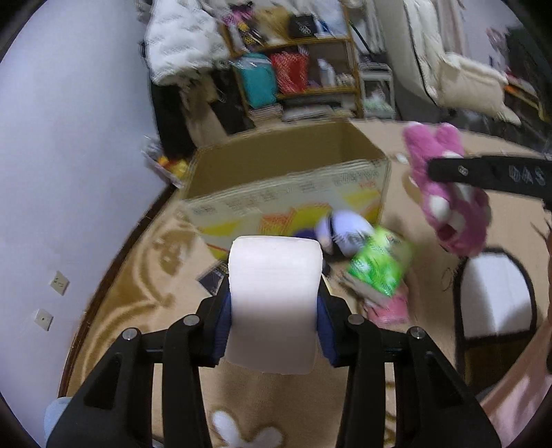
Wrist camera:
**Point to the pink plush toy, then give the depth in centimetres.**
[448, 193], 11.2 centimetres

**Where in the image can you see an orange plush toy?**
I'd need a view that shows the orange plush toy, and this one doesn't.

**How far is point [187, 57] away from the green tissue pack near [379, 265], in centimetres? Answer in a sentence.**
They're about 102.7 centimetres apart.

